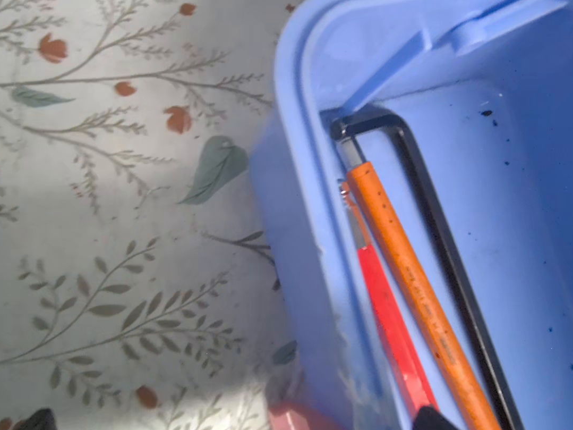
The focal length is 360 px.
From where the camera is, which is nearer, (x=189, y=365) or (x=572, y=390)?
(x=189, y=365)

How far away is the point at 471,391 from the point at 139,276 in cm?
14.8

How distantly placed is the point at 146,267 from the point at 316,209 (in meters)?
0.082

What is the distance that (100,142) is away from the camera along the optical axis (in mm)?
136

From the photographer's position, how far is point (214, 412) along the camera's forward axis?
0.138 metres

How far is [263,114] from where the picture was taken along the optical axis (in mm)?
161

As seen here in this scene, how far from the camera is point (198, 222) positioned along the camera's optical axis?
145 mm

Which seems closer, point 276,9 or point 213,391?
point 213,391

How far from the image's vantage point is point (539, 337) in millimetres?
192

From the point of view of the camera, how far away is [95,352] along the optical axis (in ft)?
0.414

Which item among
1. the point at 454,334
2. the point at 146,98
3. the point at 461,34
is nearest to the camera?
the point at 461,34

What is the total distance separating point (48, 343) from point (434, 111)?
0.639ft

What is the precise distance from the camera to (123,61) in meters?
0.143

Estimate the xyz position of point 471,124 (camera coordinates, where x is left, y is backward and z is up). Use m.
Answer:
(-0.088, -0.194, 0.041)

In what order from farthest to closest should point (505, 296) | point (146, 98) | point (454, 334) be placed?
point (505, 296)
point (454, 334)
point (146, 98)

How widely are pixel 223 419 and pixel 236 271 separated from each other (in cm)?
5.5

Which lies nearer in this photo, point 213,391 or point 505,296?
point 213,391

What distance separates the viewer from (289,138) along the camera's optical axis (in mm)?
87

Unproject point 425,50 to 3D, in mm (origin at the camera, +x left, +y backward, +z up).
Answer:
(-43, -126, 50)

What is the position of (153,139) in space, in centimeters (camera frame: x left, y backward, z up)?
(5.6, -14.3, 2.9)

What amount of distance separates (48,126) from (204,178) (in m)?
0.065

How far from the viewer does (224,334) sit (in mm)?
143

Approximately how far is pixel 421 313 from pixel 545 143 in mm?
102
